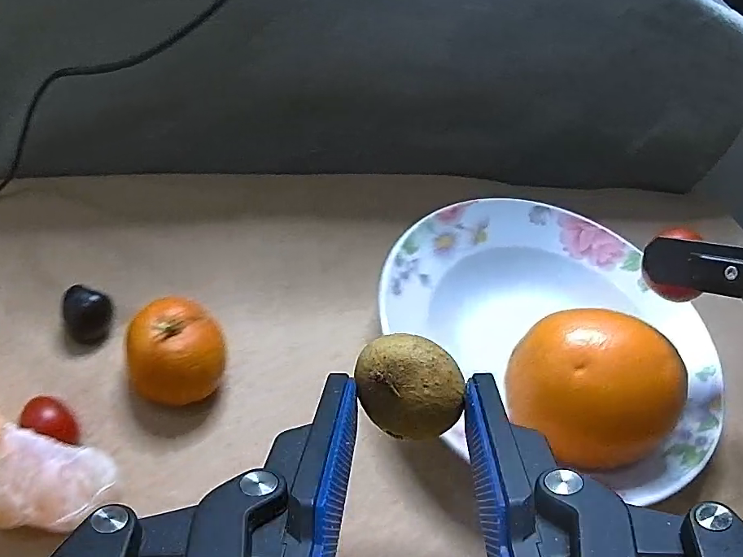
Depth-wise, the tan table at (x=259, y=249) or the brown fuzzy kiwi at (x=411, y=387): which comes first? It's the brown fuzzy kiwi.
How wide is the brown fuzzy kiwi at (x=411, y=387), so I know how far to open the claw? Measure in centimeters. Maybe 2.5cm.
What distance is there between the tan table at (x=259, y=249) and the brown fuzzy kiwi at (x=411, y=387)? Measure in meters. Roughly 0.160m.
